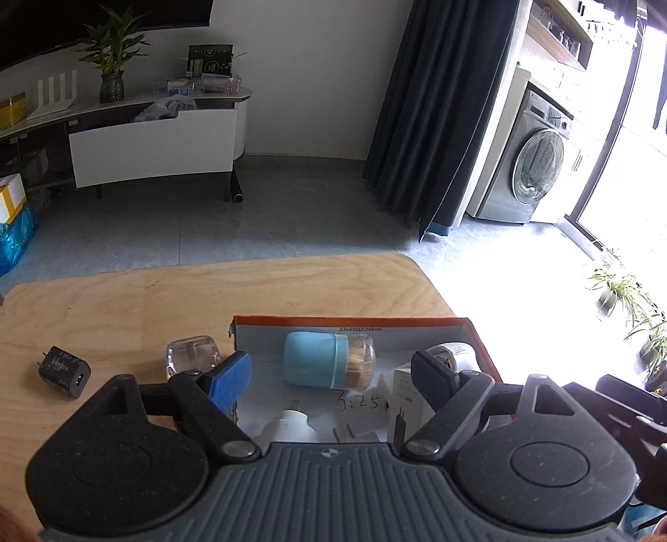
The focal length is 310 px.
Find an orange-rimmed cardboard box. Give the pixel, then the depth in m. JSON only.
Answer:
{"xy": [354, 322], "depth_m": 0.265}

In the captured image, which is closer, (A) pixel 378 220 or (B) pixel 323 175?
(A) pixel 378 220

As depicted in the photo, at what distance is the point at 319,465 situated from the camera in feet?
0.175

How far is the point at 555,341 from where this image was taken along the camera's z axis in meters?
1.005

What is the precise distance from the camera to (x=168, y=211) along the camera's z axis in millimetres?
1064

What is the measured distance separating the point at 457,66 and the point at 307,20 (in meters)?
0.682

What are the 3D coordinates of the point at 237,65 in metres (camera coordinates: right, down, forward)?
(-0.409, -0.953, 1.056)

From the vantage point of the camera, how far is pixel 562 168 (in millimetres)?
1514

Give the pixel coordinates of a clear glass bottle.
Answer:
[192,357]

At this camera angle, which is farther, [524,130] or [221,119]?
[524,130]

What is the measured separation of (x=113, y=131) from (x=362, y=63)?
1125 millimetres

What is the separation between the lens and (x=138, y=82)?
920 millimetres

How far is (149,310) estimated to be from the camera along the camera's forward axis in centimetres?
27.9

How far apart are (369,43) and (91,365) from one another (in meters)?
1.569

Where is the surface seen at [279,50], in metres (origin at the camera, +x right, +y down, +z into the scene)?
(-0.227, -1.028, 1.065)

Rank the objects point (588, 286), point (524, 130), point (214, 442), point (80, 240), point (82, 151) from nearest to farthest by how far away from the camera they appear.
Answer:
point (214, 442), point (82, 151), point (80, 240), point (524, 130), point (588, 286)

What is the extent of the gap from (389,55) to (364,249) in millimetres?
1004

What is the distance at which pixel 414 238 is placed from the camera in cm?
126.2

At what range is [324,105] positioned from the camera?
1.331 meters

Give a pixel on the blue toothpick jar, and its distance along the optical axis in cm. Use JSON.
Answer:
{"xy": [327, 361], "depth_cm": 22.5}

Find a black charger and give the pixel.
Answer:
(65, 371)
